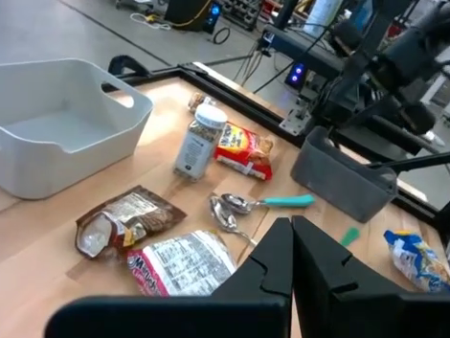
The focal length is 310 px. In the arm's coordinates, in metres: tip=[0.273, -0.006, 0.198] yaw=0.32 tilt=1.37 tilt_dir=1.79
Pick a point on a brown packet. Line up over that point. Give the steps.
Brown packet: at (135, 214)
Spot straight below the gripper: below the picture
Error right in the picture ≈ -0.073 m
Error up in the picture ≈ 0.191 m
Picture right, in the arm's axes = (cos(yaw), sin(yaw)) = (cos(0.32), sin(0.32)) = (0.949, 0.315)
Picture up, in the arm's axes = (-sin(yaw), cos(yaw)) = (-0.315, 0.949)
Move = error right * picture right + error up * picture up = -0.073 * (0.949, 0.315) + 0.191 * (-0.315, 0.949) = (-0.129, 0.158) m
Goal = tip + move = (0.273, -0.006) + (-0.129, 0.158) = (0.144, 0.152) m
Length of the move = sqrt((-0.129)^2 + 0.158^2) = 0.204 m
Lined up already (within 0.02 m)? 0.204 >= 0.02, so no
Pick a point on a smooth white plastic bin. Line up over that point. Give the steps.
Smooth white plastic bin: at (43, 129)
Spot straight below the gripper: below the picture
Error right in the picture ≈ -0.231 m
Error up in the picture ≈ 0.296 m
Picture right, in the arm's axes = (cos(yaw), sin(yaw)) = (cos(0.32), sin(0.32)) = (0.949, 0.315)
Picture up, in the arm's axes = (-sin(yaw), cos(yaw)) = (-0.315, 0.949)
Move = error right * picture right + error up * picture up = -0.231 * (0.949, 0.315) + 0.296 * (-0.315, 0.949) = (-0.312, 0.208) m
Goal = tip + move = (0.273, -0.006) + (-0.312, 0.208) = (-0.039, 0.202) m
Length of the move = sqrt((-0.312)^2 + 0.208^2) = 0.375 m
Lined up already (within 0.02 m)? 0.375 >= 0.02, so no
